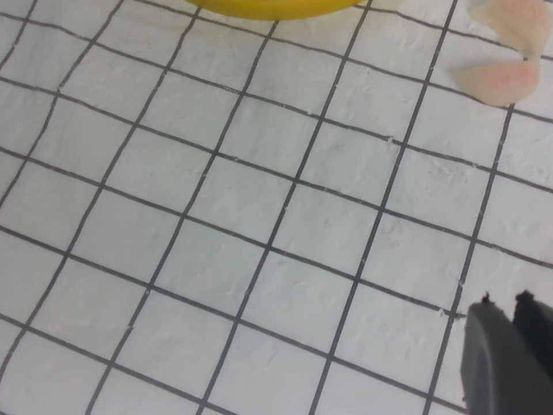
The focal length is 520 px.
Operator: Which is the closer of the two, the surface at (529, 44) or the surface at (427, 371)?
Robot: the surface at (427, 371)
Operator: what is distance between the surface at (75, 187) and the surface at (139, 259)
Robot: 0.058 meters
Operator: Need depth of the surface at (75, 187) from the camera.
Robot: 0.298 meters
Operator: How far away from the viewer does the surface at (341, 236) sit?
Robot: 0.272 meters
Operator: Taking 0.5 meters as the threshold, is the surface at (542, 27) beyond it from the camera? Return a boolean.
Robot: false
Operator: Looking at this photo, what's the depth of the surface at (139, 259)?
Robot: 0.279 meters
Operator: Find the real distance, not the image one, between the surface at (170, 191) and the surface at (427, 371).
Robot: 0.163 meters
Operator: I want to know how far the surface at (170, 191) is from the camera.
Robot: 0.291 meters
